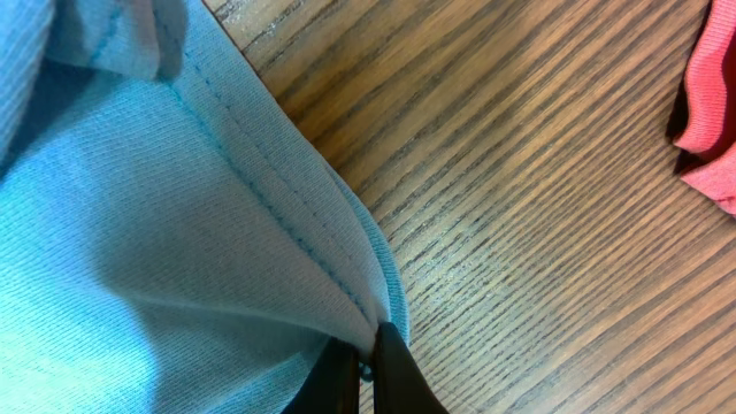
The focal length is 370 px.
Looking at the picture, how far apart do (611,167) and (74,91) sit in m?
0.123

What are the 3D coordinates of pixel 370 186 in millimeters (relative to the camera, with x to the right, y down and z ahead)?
(1, -4, 89)

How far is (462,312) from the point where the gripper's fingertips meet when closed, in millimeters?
30

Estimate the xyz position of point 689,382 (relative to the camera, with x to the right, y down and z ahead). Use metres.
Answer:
(0.113, 0.061, 0.128)

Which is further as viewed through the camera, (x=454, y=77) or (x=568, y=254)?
(x=568, y=254)

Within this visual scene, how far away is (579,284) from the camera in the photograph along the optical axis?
0.353 feet

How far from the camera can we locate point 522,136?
0.297 ft

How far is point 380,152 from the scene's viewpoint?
0.285 feet

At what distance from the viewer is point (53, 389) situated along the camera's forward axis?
0.283 feet

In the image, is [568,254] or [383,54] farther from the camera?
[568,254]

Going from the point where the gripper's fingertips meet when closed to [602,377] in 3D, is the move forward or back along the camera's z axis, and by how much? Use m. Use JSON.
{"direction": "forward", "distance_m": 0.027}

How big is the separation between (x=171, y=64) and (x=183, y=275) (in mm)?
43

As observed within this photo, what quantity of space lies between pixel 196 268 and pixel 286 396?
0.043 meters

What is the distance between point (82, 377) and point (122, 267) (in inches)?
1.23

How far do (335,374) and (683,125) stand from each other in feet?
0.348

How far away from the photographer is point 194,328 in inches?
3.34

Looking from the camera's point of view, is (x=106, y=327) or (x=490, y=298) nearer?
(x=106, y=327)

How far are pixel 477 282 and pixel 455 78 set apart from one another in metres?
0.054

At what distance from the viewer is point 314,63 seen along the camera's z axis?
79 millimetres

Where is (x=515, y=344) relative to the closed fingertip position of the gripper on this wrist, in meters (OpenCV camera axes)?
(0.046, 0.007, 0.017)

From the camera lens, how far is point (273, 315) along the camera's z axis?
0.277ft

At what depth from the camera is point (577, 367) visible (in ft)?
0.389

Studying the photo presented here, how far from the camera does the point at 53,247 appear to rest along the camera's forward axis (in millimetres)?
74

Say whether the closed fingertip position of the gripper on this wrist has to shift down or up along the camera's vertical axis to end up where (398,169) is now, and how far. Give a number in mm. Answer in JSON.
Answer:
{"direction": "up", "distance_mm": 43}

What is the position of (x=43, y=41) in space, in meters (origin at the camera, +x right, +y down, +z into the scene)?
(-0.057, -0.029, 0.066)
